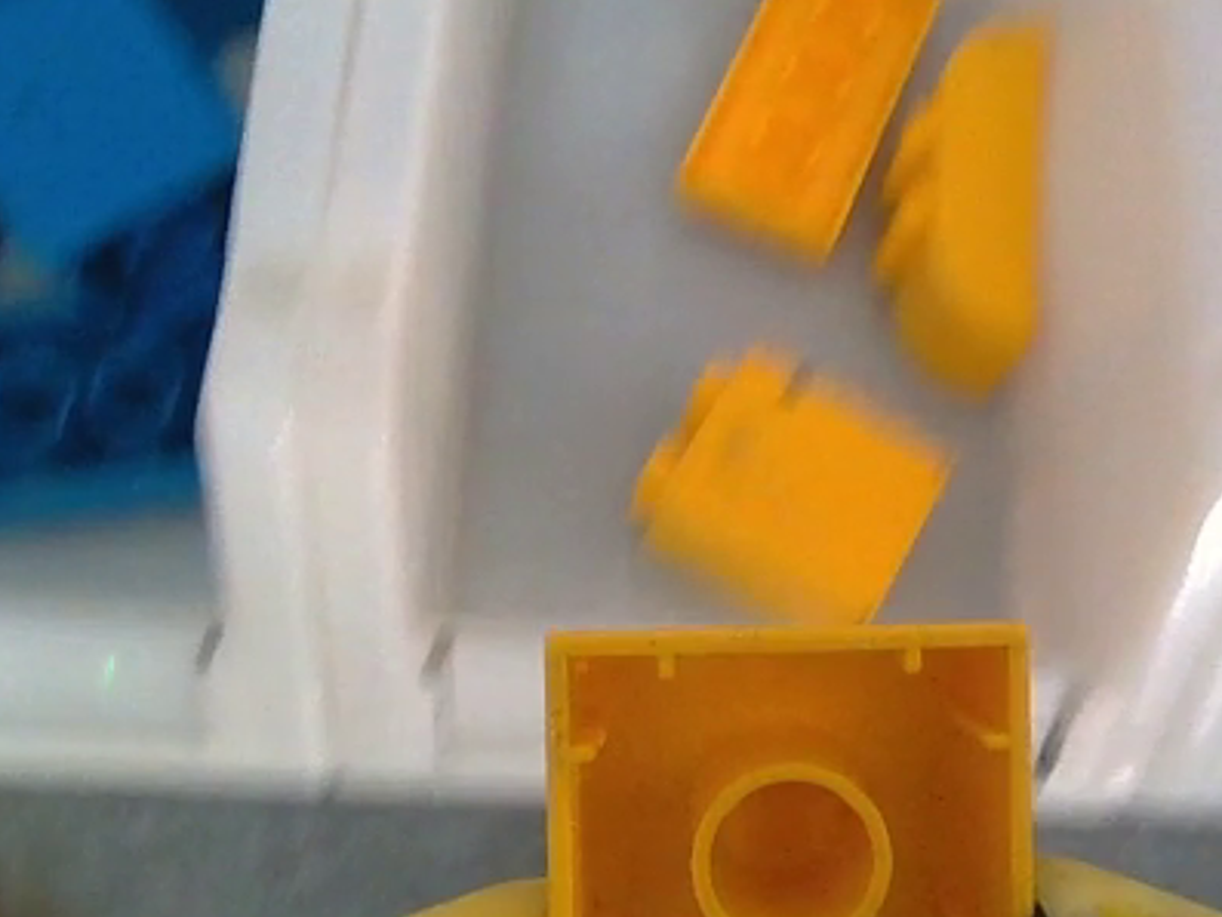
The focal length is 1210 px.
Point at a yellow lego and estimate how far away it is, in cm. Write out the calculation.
Location: (786, 140)
Endpoints: (736, 57), (883, 126)
Size in pixels = √((883 − 736)² + (126 − 57)²) = 162 px
True size ≈ 3.1 cm
Depth = focal length × true size ÷ size in pixels = 1210 × 3.1 ÷ 162 = 23.2 cm
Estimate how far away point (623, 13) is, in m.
0.243
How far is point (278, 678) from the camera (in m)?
0.159
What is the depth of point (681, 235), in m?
0.234
